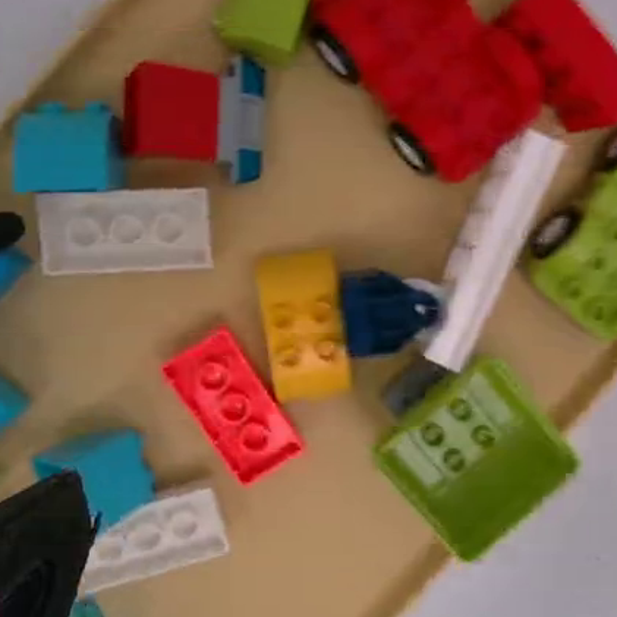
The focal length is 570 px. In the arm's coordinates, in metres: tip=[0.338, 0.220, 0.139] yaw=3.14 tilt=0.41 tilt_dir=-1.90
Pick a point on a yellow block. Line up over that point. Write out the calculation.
Yellow block: pixel (302, 324)
Where the gripper would land: (320, 352)
Gap right in the picture ~ -0.007 m
Gap up in the picture ~ 0.011 m
Picture right, in the arm's axes = (cos(yaw), sin(yaw)) = (cos(3.14), sin(3.14)) = (-1.000, 0.002)
Picture up, in the arm's axes = (-sin(yaw), cos(yaw)) = (-0.002, -1.000)
Move = gap right * picture right + gap up * picture up = -0.007 * (-1.000, 0.002) + 0.011 * (-0.002, -1.000) = (0.007, -0.011) m
Goal = tip + move = (0.338, 0.220) + (0.007, -0.011) = (0.345, 0.209) m
Distance to move = sqrt(0.007**2 + (-0.011)**2) = 0.013 m
Already lined up (within 0.02 m)? 0.013 < 0.02, so yes
